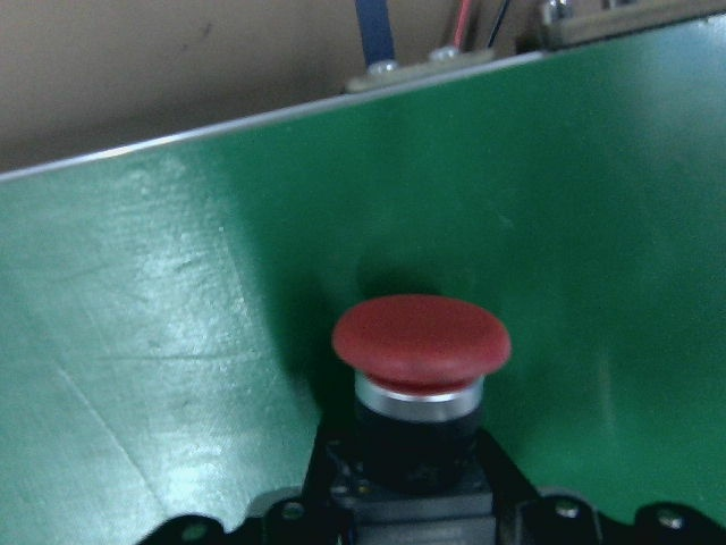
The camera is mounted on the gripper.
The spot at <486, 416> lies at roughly 14.5 cm from the camera.
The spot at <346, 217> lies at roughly 12.7 cm from the camera.
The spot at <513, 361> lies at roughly 14.0 cm from the camera.
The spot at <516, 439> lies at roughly 14.8 cm from the camera.
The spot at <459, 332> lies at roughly 11.9 cm from the camera.
